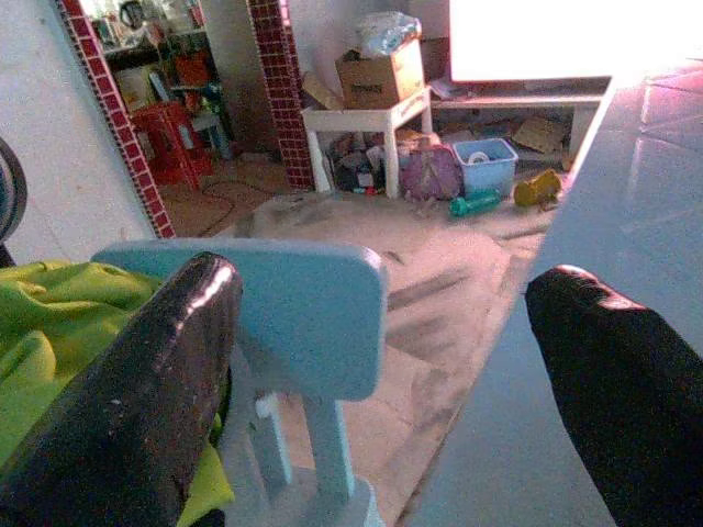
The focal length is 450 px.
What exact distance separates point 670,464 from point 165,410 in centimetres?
7.2

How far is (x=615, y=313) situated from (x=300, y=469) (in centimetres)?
64.6

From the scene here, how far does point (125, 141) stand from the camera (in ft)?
4.515

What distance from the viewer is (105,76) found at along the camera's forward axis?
129.3 centimetres

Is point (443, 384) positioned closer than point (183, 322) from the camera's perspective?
No

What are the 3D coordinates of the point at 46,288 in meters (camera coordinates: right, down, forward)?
(-0.286, 0.026, 0.417)

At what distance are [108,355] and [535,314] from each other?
8.5cm

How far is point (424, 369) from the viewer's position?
44.34 inches

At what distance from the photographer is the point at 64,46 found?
1208mm

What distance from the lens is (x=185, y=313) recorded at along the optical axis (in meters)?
0.074

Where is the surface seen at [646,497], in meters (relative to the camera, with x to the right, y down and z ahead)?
(0.044, 0.035, 0.066)

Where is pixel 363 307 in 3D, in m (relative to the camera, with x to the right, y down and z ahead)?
(0.011, 0.047, 0.438)

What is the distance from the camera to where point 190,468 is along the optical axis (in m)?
0.074

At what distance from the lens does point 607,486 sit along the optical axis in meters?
0.075

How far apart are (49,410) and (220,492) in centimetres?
25.5

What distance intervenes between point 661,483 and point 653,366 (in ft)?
0.054

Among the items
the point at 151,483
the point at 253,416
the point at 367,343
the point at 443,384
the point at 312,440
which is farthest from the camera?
the point at 443,384

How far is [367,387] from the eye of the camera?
1.569 ft

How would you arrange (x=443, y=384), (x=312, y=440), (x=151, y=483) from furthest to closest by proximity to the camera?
1. (x=443, y=384)
2. (x=312, y=440)
3. (x=151, y=483)

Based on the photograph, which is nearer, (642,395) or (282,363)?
(642,395)

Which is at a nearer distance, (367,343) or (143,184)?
(367,343)

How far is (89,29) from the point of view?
1.237 metres
